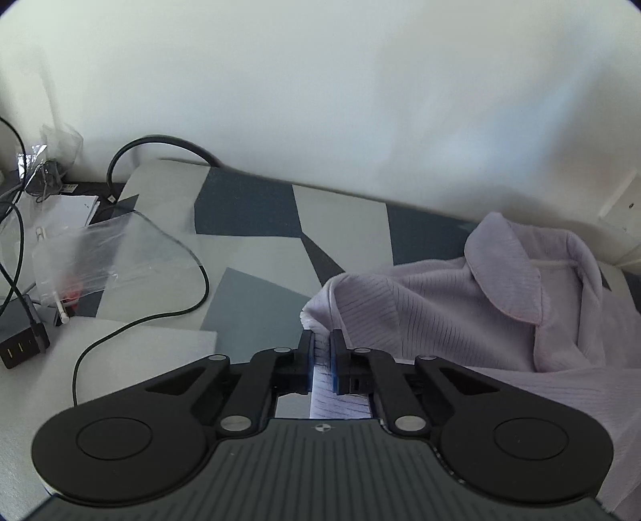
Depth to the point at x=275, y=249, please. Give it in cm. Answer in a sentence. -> The depth of the point at x=275, y=249 is 24.6 cm.
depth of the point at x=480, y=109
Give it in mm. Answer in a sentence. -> The range from the camera to the point at x=480, y=109 is 205 mm.
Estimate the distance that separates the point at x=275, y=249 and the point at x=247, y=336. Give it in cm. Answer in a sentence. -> A string stretched from the point at x=275, y=249 to the point at x=247, y=336 would measure 7.8 cm.
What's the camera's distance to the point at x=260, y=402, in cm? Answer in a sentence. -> From the viewpoint of this photo, the point at x=260, y=402 is 6.9 cm away.
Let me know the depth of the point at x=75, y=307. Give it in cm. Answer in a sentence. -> Looking through the camera, the point at x=75, y=307 is about 19.6 cm away.
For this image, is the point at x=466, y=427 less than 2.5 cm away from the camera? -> no
